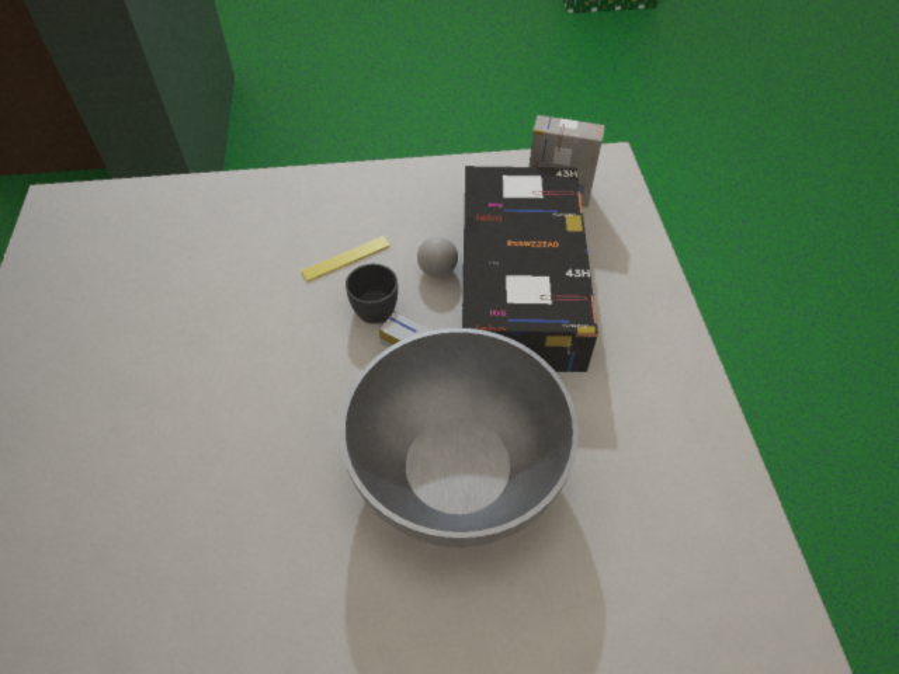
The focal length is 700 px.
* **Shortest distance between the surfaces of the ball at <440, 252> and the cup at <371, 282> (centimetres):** 3.4
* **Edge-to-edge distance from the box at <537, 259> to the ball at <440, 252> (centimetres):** 0.5
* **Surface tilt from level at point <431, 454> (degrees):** 0
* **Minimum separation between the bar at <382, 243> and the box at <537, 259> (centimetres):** 7.4
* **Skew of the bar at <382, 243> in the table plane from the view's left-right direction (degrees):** 31
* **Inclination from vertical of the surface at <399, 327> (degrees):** 90
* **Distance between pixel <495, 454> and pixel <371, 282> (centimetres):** 20.6
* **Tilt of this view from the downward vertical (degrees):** 37
